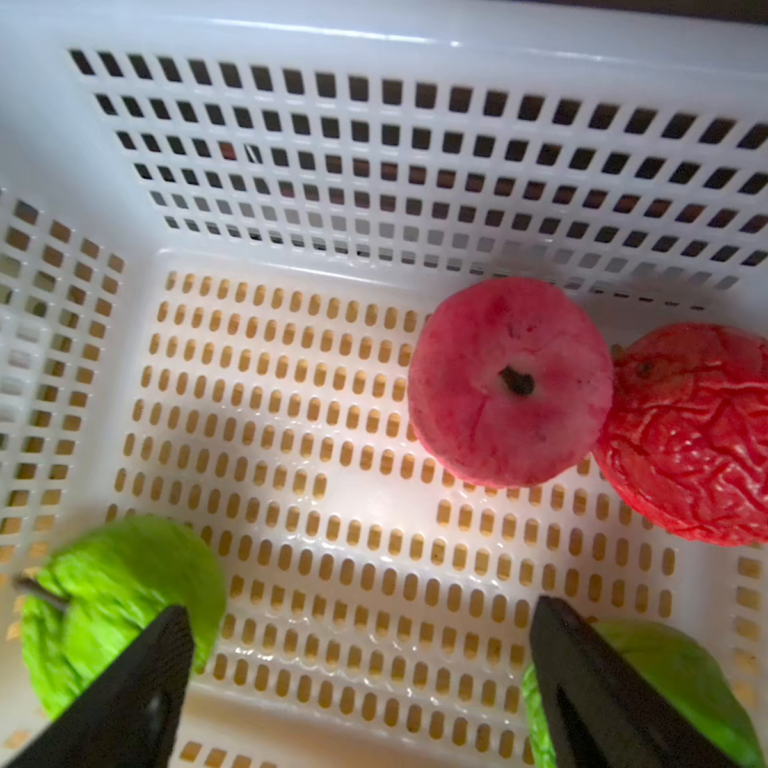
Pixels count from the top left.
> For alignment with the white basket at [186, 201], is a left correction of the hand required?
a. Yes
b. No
a
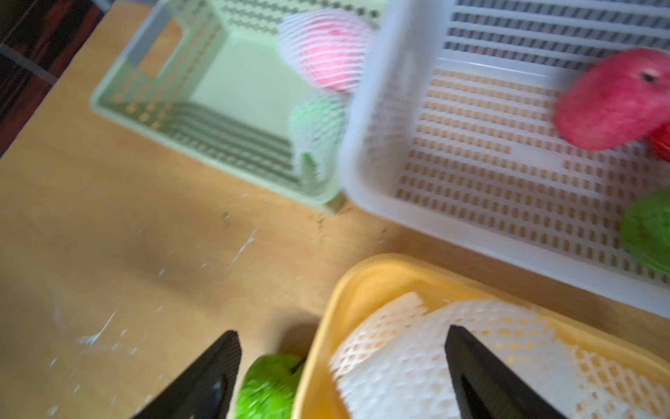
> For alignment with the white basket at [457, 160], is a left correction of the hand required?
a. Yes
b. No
b
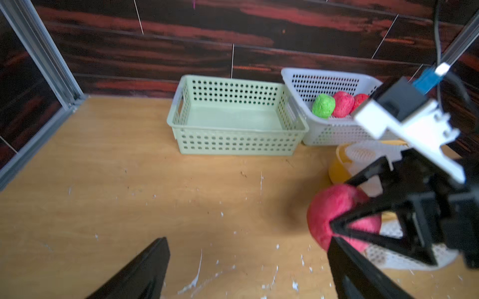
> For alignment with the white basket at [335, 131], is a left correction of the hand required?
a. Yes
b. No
b
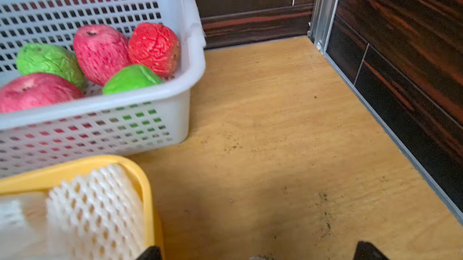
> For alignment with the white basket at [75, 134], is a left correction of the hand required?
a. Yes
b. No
a
